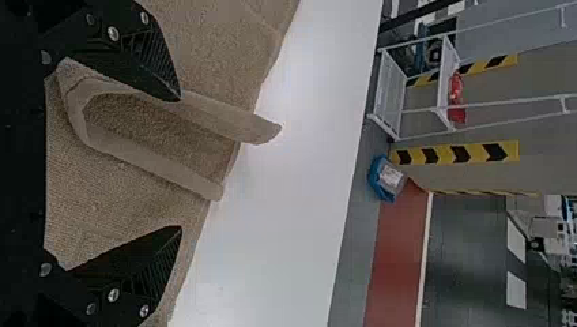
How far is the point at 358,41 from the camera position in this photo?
1.669 ft

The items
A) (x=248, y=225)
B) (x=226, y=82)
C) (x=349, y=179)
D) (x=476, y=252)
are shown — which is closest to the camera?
(x=226, y=82)

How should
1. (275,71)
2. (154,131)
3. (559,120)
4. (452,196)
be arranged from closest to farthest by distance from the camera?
(154,131) → (275,71) → (559,120) → (452,196)

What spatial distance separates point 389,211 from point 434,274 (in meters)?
1.095

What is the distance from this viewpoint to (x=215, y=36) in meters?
0.289

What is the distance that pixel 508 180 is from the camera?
2.068 m

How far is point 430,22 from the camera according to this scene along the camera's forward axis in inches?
98.18

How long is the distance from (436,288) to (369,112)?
6.385ft

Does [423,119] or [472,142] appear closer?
[472,142]

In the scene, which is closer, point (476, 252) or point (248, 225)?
point (248, 225)

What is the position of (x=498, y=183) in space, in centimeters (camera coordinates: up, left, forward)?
(-15.4, -151.5, 215.6)

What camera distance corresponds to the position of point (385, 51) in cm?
211.4

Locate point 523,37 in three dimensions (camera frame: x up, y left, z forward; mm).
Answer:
(804, -1484, 1887)

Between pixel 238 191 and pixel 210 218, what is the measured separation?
0.043 meters

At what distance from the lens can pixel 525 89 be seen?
5.808 ft

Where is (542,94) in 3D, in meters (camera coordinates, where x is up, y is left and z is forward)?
(0.393, -1.451, 1.703)

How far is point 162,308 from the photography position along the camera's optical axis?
25.1cm

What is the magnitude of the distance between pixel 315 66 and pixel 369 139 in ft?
5.668

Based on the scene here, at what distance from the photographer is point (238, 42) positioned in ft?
1.009

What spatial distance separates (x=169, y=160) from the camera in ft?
0.845

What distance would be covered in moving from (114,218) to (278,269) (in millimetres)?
197

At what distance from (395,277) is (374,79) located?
4.925 ft

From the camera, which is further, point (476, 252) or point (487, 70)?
point (476, 252)
